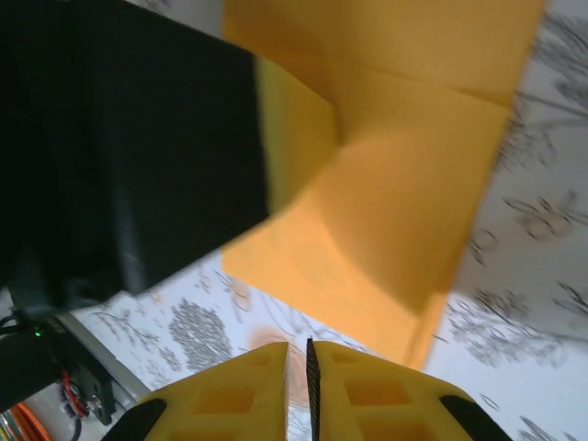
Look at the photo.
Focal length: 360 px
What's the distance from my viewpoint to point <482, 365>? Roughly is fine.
Around 106 mm.

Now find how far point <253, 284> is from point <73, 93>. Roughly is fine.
Around 107 mm.

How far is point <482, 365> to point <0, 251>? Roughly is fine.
Around 125 mm.

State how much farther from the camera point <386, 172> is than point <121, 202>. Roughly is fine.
Around 36 mm.

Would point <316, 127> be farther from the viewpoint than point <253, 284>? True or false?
False.

